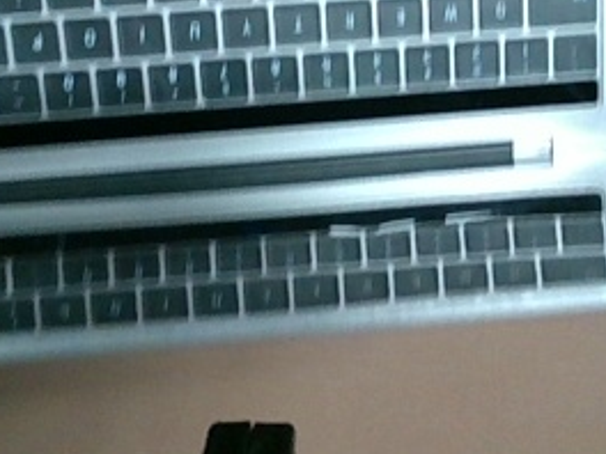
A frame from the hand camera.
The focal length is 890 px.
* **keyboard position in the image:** column 235, row 19
